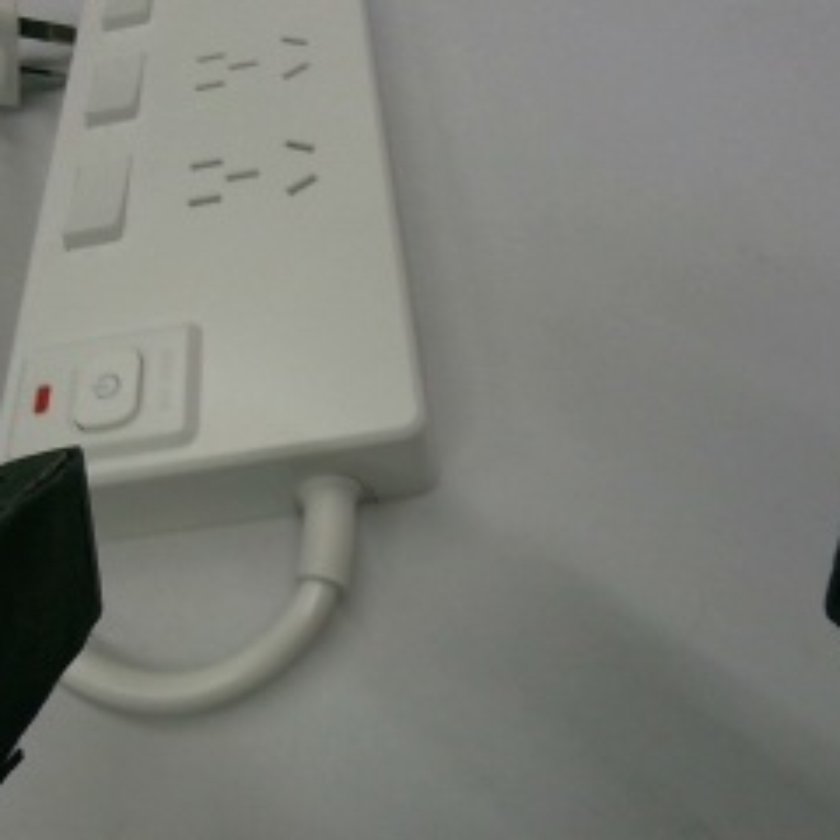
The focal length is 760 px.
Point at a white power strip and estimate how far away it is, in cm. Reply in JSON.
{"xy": [215, 358], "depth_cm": 15.4}
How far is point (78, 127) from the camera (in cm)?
20.0
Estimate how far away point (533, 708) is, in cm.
13.4
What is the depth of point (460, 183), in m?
0.206
